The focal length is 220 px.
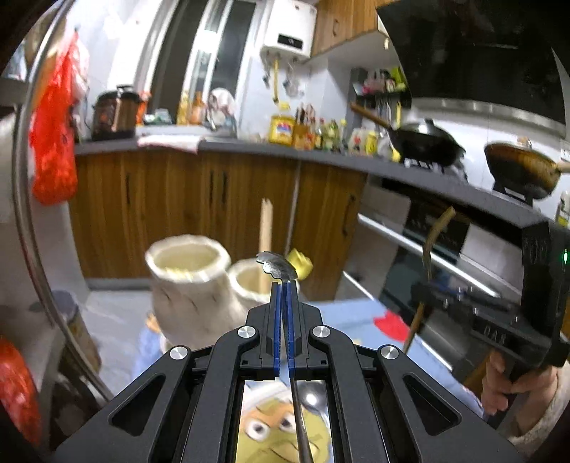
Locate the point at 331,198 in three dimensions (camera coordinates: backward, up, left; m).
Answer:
(-0.860, 0.148, -0.186)

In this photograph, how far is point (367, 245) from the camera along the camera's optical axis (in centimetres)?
68.9

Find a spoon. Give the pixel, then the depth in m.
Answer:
(277, 268), 0.131 m

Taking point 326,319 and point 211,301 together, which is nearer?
point 211,301

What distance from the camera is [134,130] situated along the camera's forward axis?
0.86 meters

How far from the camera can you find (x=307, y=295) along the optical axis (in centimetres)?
106.8

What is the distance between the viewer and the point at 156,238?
3.069 feet

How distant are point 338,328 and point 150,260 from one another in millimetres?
296

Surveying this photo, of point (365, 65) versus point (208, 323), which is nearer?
point (208, 323)

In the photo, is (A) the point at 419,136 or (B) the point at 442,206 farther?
(A) the point at 419,136

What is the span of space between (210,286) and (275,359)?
136mm

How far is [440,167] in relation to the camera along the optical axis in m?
0.55

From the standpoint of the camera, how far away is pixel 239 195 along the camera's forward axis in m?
1.03

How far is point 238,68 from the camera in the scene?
133.5 cm

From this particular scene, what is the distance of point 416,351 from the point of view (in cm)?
28.8

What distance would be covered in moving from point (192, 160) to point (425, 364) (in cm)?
103.9

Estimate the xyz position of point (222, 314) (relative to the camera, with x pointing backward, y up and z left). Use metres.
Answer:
(-0.202, -0.079, 0.062)

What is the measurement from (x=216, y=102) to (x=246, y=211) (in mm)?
685
